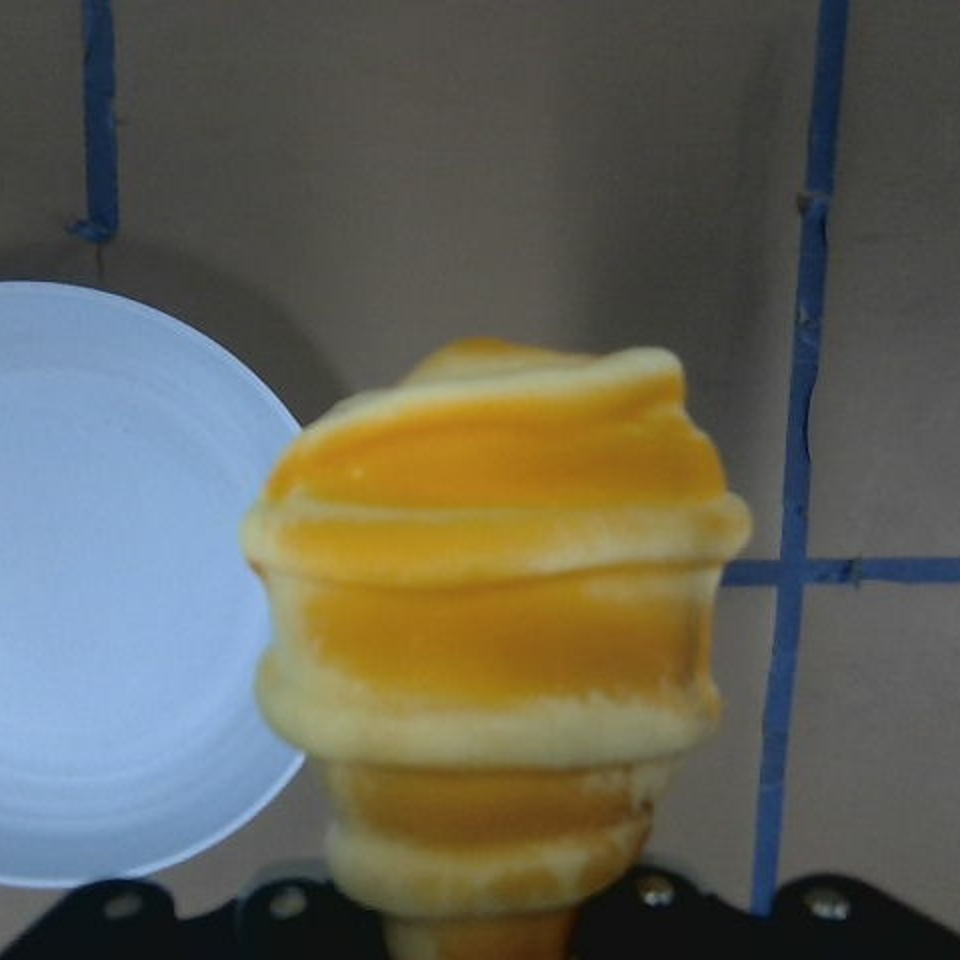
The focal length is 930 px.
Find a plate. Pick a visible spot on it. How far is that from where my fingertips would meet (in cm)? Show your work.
Where the fingertips would meet: at (470, 814), depth ≈ 16.0 cm
Plate: at (13, 615), depth ≈ 32.2 cm
Forward = object depth − fingertip depth = 32.2 − 16.0 = 16.2 cm
Right of the fingertips ≈ -14.6 cm
Down from the fingertips ≈ -1.1 cm
Distance = √(forward² + right² + down²) = √(16.2² + (-14.6)² + (-1.1)²) = 21.8 cm
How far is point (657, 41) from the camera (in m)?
0.308
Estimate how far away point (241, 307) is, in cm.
31.4
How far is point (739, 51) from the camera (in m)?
0.310
